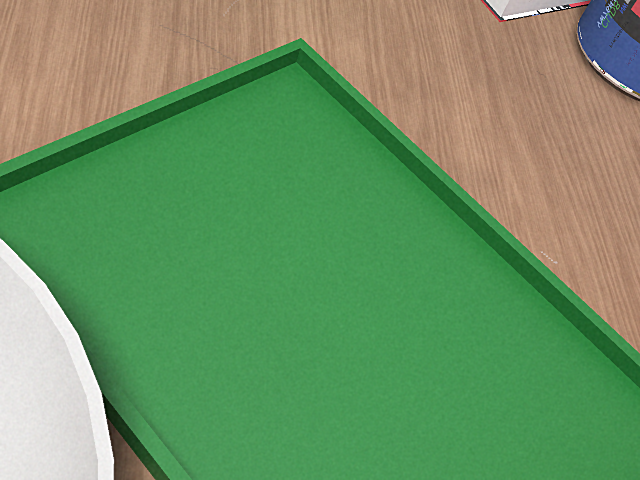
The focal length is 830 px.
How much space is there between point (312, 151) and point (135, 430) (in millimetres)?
121

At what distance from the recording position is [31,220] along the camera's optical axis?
0.798 ft

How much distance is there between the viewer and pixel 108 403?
21.0 cm

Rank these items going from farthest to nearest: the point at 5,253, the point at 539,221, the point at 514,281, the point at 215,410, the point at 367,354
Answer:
the point at 539,221, the point at 514,281, the point at 367,354, the point at 215,410, the point at 5,253

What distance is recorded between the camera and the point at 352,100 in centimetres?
30.0

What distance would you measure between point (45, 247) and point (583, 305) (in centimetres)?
16.8

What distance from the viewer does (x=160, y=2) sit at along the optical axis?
0.319 m

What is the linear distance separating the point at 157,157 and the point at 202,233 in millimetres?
33

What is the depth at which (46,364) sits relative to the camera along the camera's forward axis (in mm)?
182

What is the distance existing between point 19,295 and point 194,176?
0.094 m

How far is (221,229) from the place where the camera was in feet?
0.847

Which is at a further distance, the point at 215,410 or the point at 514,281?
the point at 514,281

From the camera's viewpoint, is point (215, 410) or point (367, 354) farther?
point (367, 354)

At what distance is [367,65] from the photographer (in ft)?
1.073

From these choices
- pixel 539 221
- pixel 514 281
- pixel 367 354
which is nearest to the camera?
pixel 367 354

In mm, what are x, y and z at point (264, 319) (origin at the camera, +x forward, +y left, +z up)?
(243, 16, -23)

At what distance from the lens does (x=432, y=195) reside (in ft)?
0.949

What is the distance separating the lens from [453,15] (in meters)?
0.361

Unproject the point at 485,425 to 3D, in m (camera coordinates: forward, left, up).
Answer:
(0.240, -0.048, -0.054)

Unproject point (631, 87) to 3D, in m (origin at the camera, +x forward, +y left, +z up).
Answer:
(0.349, -0.132, 0.064)

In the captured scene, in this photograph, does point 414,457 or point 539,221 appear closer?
point 414,457

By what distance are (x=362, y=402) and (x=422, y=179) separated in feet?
0.300

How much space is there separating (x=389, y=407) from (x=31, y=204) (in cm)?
12.1
